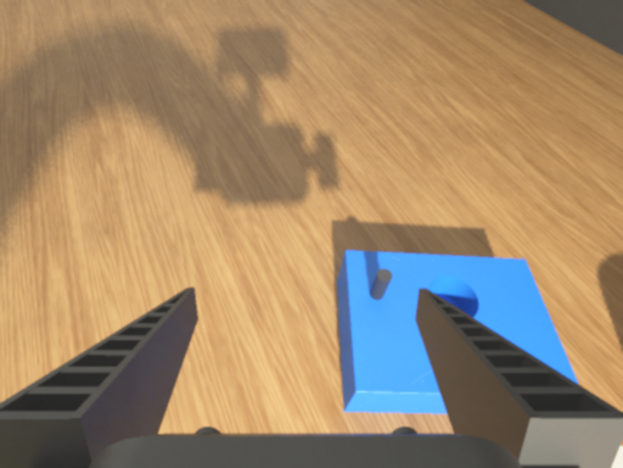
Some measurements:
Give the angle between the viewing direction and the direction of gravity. 39°.
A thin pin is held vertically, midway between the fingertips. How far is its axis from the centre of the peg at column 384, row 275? 4 inches.
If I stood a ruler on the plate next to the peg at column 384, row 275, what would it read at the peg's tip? 1 inch.
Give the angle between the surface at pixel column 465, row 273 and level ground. 1°.
